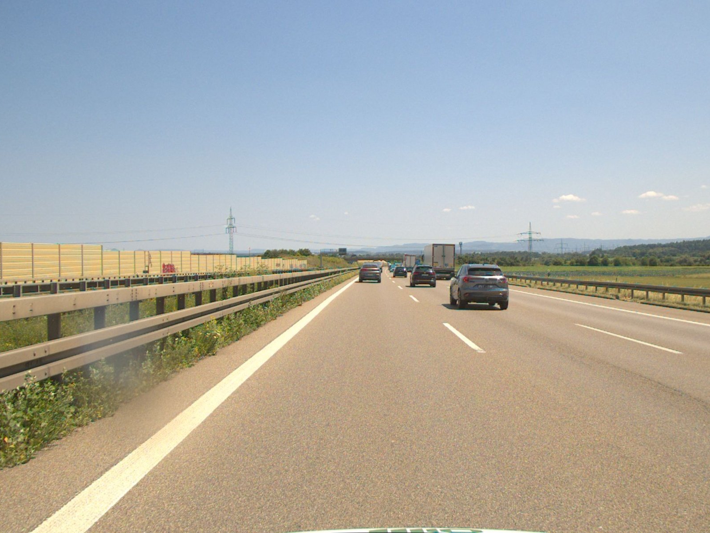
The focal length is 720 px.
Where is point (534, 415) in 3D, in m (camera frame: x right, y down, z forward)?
(1.86, 1.47, 7.35)

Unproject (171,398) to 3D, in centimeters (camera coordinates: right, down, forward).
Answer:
(-206, 142, 819)

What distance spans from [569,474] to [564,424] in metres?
1.64

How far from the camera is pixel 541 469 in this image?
5.46 metres

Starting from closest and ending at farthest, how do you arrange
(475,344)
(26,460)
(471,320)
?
(26,460) → (475,344) → (471,320)

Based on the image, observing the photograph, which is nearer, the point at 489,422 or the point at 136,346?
the point at 489,422

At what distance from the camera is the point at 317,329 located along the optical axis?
16932 mm

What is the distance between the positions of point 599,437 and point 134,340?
225 inches

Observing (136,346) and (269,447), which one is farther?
(136,346)

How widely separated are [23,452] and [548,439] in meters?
4.38

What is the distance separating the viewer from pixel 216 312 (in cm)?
1424

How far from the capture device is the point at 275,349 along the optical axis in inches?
504

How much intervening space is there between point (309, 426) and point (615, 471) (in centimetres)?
282

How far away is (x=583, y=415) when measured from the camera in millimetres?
7351

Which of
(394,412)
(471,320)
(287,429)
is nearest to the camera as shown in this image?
(287,429)

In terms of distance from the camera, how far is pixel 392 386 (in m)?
9.08

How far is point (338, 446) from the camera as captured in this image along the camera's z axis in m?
6.14

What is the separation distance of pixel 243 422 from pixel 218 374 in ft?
9.90

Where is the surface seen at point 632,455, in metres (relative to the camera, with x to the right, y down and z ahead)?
(2.27, 1.48, 5.79)

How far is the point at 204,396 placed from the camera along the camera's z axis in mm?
8290

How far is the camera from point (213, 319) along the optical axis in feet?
42.9

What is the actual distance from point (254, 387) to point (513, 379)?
3.50 meters

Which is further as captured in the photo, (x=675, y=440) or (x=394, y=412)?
(x=394, y=412)
